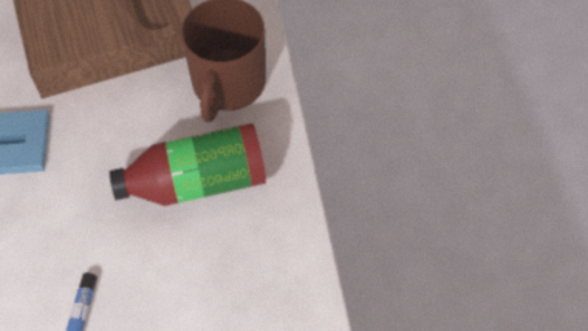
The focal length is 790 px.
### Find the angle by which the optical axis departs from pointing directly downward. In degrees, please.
about 28°

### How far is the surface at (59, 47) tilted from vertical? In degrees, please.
about 90°

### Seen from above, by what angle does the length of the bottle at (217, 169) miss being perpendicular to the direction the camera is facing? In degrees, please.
about 14°

